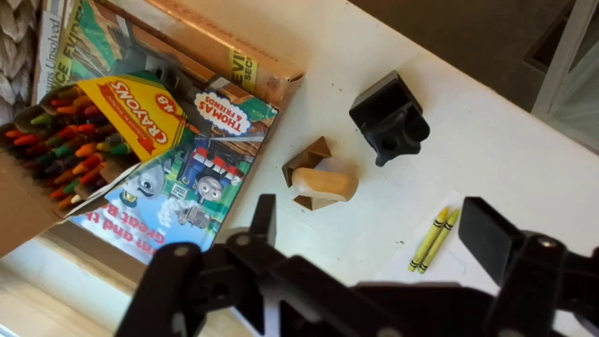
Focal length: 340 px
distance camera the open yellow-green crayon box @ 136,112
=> The depth is 27.6cm.
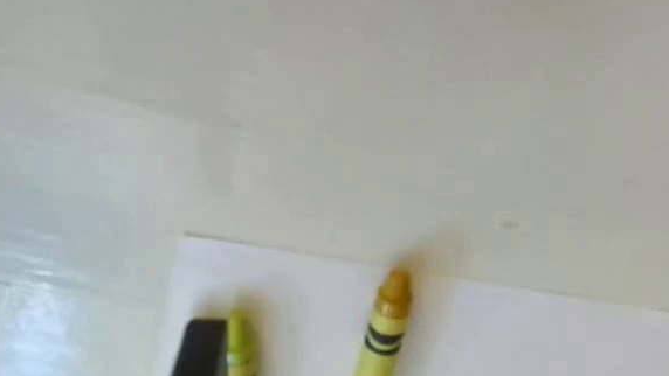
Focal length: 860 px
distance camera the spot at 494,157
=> The depth is 17.8cm.
